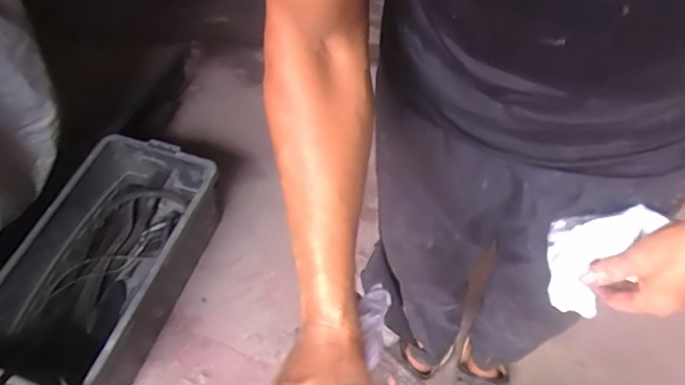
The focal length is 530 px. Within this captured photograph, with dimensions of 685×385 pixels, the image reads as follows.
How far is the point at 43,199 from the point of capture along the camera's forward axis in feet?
3.903

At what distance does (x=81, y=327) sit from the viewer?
3.814 feet

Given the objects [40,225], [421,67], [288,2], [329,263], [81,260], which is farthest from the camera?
[81,260]

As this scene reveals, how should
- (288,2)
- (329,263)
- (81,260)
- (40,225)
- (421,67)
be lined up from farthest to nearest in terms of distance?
(81,260), (40,225), (421,67), (329,263), (288,2)

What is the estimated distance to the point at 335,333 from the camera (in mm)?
404

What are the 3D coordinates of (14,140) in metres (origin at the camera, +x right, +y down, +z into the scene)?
(-0.670, -0.107, 1.069)

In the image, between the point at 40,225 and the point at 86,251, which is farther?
the point at 86,251

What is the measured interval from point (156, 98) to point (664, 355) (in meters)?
1.400

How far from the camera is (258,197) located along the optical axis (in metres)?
1.405

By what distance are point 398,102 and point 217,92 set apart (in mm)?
1195

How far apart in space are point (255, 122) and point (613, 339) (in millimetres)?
1103

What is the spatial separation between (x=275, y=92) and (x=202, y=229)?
923 millimetres

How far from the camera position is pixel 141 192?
1.346 meters

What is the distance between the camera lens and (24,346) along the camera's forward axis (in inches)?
43.02

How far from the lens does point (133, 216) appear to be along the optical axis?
1.347 metres

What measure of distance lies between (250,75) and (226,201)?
1.639 feet

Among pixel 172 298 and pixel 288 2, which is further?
pixel 172 298

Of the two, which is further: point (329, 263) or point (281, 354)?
point (281, 354)

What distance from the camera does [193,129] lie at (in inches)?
60.04

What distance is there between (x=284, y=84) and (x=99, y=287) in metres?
1.026

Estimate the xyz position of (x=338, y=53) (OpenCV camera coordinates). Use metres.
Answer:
(-0.003, -0.108, 0.406)

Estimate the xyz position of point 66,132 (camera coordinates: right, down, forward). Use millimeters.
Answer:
(-635, -139, 1204)

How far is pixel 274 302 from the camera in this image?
1273 millimetres
